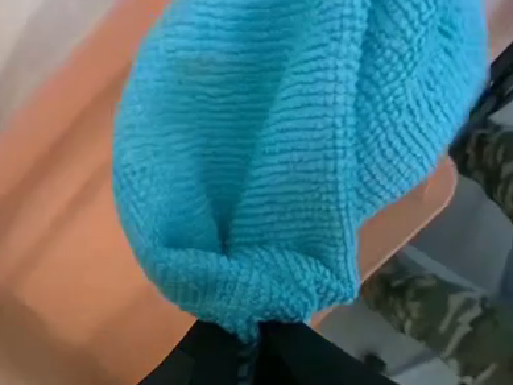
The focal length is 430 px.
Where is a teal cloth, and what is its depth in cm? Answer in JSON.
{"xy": [298, 96], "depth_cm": 8.4}
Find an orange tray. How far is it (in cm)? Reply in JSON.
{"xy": [27, 297], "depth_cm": 28.9}
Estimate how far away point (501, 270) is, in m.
1.139
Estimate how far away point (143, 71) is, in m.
0.091
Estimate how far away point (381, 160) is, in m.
0.087
